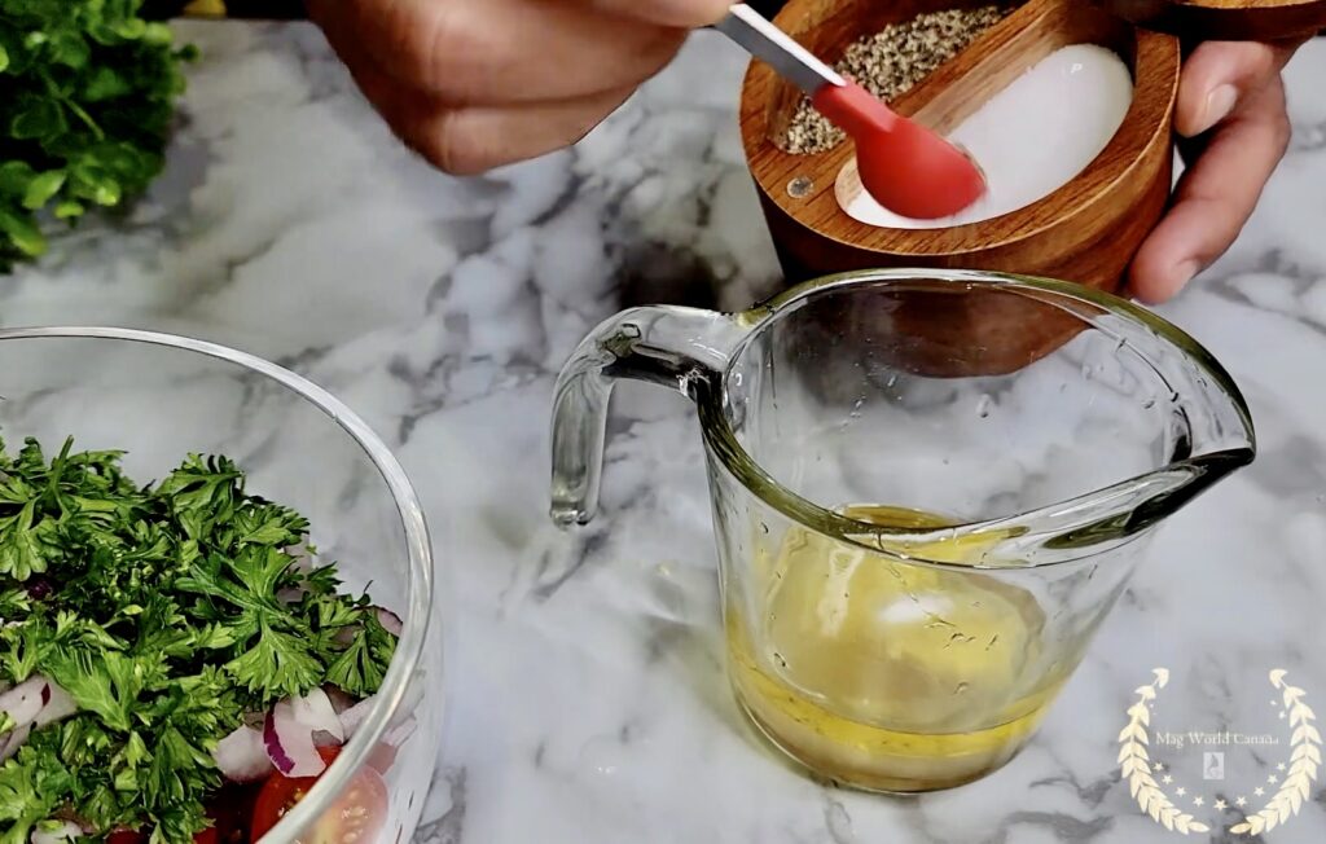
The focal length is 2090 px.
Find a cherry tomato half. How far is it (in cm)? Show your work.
Position in the image: (338, 817)
Edges: (254, 808), (387, 804)
Apparent size = sqrt((387 - 254)^2 + (808 - 804)^2) = 133 px
Physical size: about 2.6 cm
Distance = focal length * physical size / apparent size = 2090 * 2.6 / 133 = 40.9 cm
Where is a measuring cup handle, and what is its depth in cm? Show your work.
Position in the image: (637, 359)
Edges: (552, 515), (698, 308)
Apparent size = sqrt((698 - 552)^2 + (515 - 308)^2) = 253 px
Physical size: about 5.3 cm
Distance = focal length * physical size / apparent size = 2090 * 5.3 / 253 = 43.8 cm
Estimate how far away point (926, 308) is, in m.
0.45
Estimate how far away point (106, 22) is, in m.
0.54
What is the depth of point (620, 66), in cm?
44.5
